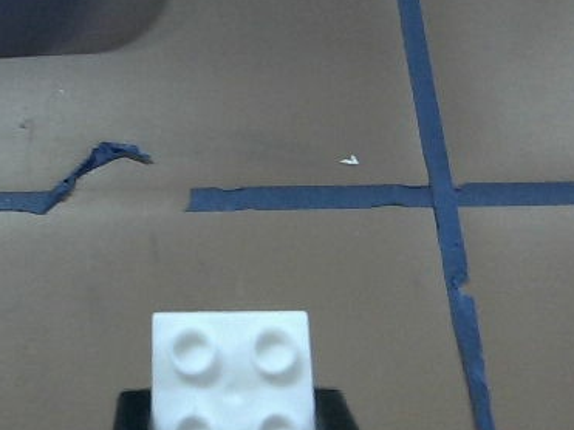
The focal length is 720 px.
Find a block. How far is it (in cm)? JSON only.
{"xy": [232, 381], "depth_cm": 14.7}
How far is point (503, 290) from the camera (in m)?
0.28
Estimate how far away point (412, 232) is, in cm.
28.7
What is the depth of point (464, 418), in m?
0.26
